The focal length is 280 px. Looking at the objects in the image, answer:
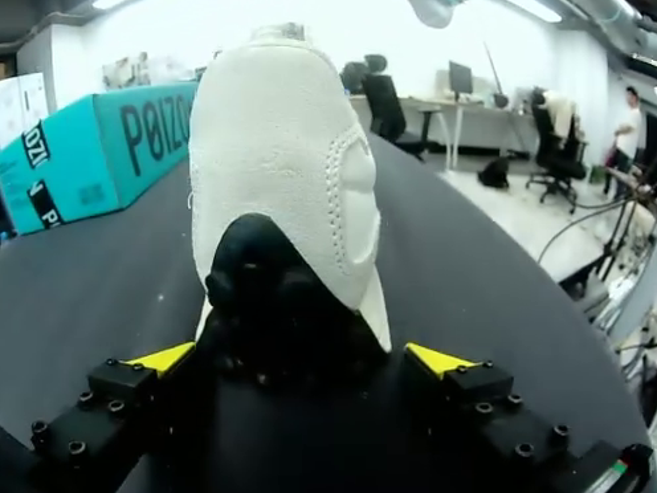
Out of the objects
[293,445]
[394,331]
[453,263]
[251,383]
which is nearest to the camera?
[293,445]

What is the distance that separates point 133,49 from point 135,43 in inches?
3.57

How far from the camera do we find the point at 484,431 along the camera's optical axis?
5.0 cm

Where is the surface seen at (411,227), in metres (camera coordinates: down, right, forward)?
(-0.015, 0.067, 0.218)

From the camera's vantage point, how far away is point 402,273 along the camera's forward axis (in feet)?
0.559

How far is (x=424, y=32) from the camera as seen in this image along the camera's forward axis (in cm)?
246.9

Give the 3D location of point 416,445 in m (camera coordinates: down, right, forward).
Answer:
(0.069, 0.033, 0.077)

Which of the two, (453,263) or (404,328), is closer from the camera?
(404,328)

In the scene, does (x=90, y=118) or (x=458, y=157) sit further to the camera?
(x=458, y=157)

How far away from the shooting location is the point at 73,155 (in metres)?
0.224

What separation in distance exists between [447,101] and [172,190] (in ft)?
10.187

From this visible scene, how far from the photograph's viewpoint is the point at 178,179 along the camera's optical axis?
0.361 metres

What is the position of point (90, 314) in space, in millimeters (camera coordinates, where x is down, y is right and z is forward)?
(46, -159, 134)

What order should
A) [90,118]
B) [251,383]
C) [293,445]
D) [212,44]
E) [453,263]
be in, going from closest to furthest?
[293,445] < [251,383] < [453,263] < [90,118] < [212,44]

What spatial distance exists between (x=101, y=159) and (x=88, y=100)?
0.257 ft

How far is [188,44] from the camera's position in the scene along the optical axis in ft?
7.267

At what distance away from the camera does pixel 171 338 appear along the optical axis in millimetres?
126

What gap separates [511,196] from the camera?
2213 mm

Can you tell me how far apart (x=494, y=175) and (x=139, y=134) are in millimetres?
2841

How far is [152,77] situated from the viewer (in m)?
2.165

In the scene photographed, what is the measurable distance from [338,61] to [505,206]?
225.3 centimetres

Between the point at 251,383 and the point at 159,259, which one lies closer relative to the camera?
the point at 251,383

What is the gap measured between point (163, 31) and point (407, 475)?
3735 millimetres
